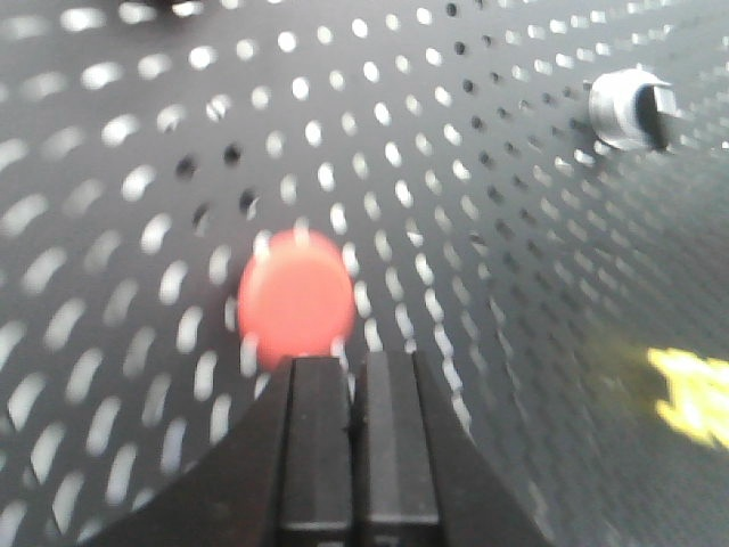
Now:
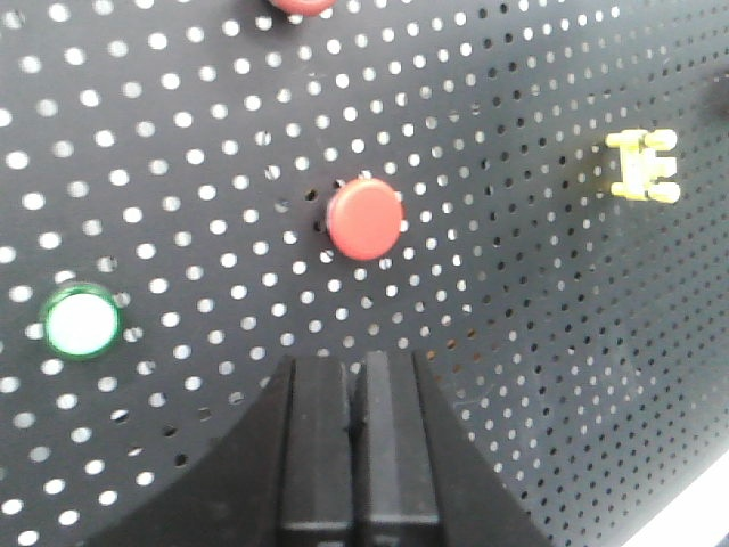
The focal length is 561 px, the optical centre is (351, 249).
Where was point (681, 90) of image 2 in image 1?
[721, 287]
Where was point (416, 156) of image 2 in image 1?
hidden
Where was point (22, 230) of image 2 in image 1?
out of view
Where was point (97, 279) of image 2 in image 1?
out of view
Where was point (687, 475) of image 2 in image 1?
out of view
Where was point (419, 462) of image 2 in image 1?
on the gripper
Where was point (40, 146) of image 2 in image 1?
out of view
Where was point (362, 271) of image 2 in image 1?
out of view
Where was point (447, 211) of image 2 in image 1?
hidden
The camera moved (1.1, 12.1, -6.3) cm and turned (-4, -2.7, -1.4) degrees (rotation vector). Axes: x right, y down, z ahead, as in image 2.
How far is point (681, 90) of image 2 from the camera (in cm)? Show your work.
In image 1: (721, 287)
Lens distortion: small
With the camera's turn undone = (721, 287) rotated by (4, 2.7, 1.4) degrees = (758, 258)
Disparity in y = 258 - 90 = 168 px
Pixels from centre = 258 - 249 = 9 px
Depth = (focal length * move down - pixels from centre * move ahead) / disparity = (561 * 12.1 - 9 * (-6.3)) / 168 = (6788.1 - (-56.7)) / 168 = 6844.8 / 168 = 40.7 cm
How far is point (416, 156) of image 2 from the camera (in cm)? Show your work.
In image 1: hidden, so can't triangulate
Estimated depth ≈ 30.1 cm
